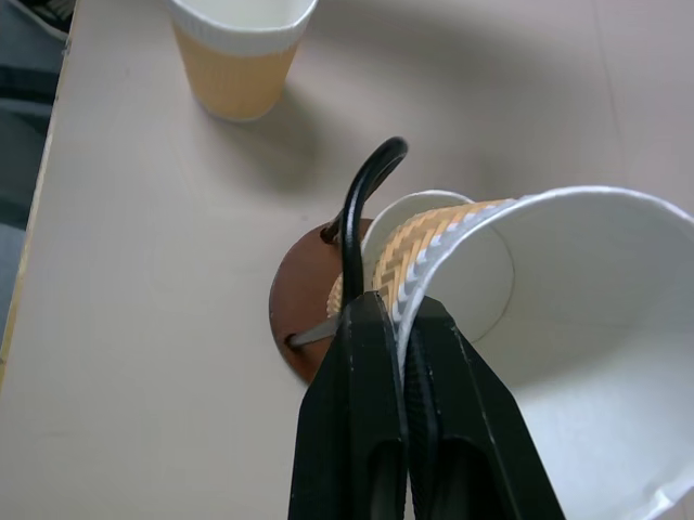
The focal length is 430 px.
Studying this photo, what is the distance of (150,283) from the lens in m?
0.239

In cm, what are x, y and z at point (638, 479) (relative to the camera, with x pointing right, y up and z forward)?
(6.6, -4.8, 9.4)

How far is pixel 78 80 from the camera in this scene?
25.3 cm

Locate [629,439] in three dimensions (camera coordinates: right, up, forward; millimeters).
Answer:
(68, -42, 101)

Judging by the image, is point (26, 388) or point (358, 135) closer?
point (26, 388)

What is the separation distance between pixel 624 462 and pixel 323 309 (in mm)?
173

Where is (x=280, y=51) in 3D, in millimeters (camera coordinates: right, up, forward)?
(-30, 102, 208)

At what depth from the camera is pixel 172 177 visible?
10.05 inches

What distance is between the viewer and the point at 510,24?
362mm

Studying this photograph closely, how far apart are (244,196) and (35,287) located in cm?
12.2

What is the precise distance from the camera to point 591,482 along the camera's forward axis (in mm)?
98

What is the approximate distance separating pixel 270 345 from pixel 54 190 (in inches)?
5.83

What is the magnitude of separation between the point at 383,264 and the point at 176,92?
8.64 inches

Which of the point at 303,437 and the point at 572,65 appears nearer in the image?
the point at 303,437

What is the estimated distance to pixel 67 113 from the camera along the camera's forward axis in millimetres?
246

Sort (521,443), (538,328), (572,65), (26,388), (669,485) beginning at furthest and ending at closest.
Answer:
(572,65), (26,388), (538,328), (669,485), (521,443)

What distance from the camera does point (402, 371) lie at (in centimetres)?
7.3

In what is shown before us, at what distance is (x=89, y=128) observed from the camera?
248 millimetres

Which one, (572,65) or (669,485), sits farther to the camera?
(572,65)

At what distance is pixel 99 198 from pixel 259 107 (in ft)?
0.348

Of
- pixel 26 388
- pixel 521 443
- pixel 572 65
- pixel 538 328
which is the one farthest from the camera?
pixel 572 65

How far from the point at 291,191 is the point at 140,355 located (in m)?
0.129

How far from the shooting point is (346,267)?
0.115 m
